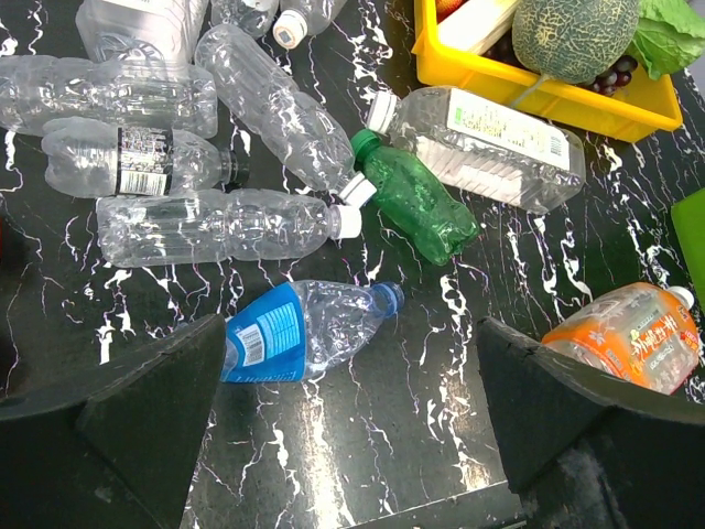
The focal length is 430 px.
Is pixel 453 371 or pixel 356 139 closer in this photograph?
pixel 453 371

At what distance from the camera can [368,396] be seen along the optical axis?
384 millimetres

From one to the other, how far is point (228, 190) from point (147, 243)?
0.101m

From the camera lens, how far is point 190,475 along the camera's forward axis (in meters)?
0.120

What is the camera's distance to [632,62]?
57.4 centimetres

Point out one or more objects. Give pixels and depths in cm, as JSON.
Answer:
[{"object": "blue-labelled bottle", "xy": [289, 336], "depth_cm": 32.4}]

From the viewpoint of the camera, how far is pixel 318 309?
0.342 metres

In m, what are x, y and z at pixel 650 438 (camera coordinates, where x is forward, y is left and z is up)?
(0.061, -0.043, -0.024)

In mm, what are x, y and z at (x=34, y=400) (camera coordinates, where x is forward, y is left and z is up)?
(75, 56, -23)

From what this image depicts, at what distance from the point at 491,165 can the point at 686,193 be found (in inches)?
15.09

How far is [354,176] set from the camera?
0.401 m

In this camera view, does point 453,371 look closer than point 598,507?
No

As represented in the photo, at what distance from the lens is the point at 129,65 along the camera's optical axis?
0.359m

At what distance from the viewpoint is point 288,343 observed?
324mm

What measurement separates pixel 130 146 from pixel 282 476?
0.942 feet

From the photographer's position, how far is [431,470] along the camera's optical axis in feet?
1.240

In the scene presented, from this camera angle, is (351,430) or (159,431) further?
(351,430)

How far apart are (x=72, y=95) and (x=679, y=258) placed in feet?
2.313
